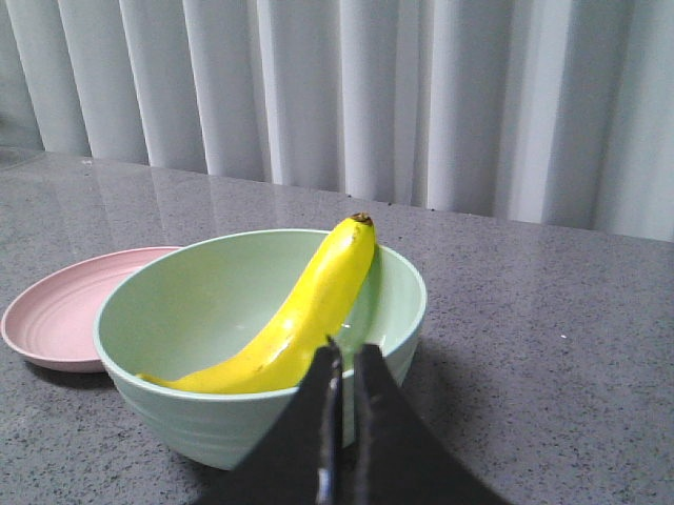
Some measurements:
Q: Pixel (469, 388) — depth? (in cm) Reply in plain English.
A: From the lens, pixel (469, 388) is about 37.2 cm away.
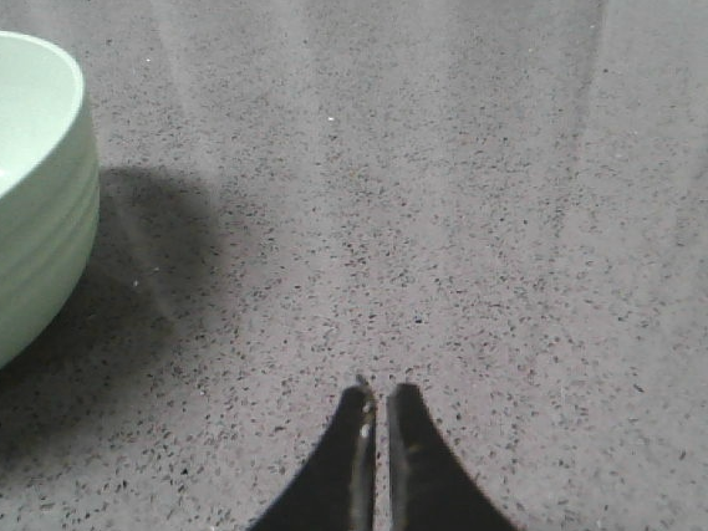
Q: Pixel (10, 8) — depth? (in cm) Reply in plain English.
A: From the lens, pixel (10, 8) is about 58.6 cm away.
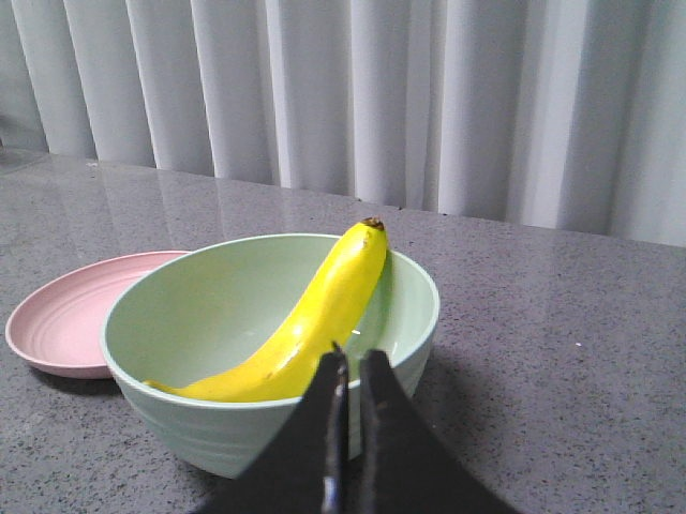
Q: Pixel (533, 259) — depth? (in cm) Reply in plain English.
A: From the lens, pixel (533, 259) is about 56.8 cm away.
